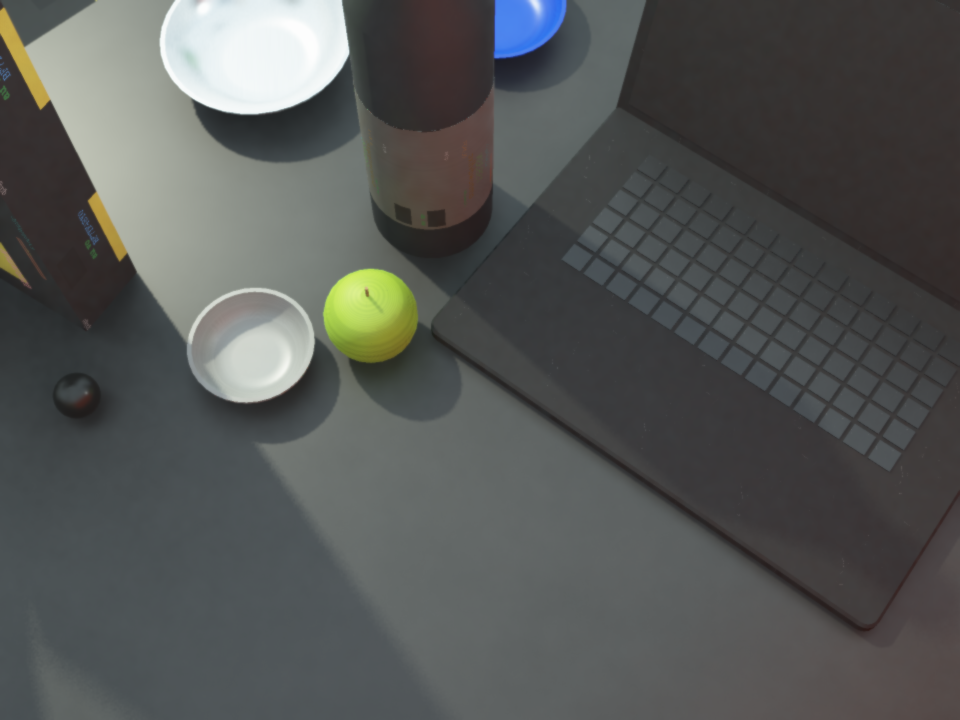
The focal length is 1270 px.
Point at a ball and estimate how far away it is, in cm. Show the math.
Location: (76, 395)
Endpoints: (53, 395), (100, 395)
Span in the image = 100 - 53 = 47 px
True span ≈ 3.0 cm
Depth = focal length × true span / span in the image = 1270 × 3.0 / 47 = 81.1 cm
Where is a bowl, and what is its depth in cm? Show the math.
Location: (250, 345)
Endpoints: (187, 346), (313, 346)
Span in the image = 313 - 187 = 126 px
True span ≈ 8.5 cm
Depth = focal length × true span / span in the image = 1270 × 8.5 / 126 = 85.7 cm
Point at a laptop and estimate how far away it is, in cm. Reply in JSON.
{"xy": [757, 284], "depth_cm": 88.8}
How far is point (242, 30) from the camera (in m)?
0.995
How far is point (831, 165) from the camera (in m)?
0.865
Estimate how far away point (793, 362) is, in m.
0.862
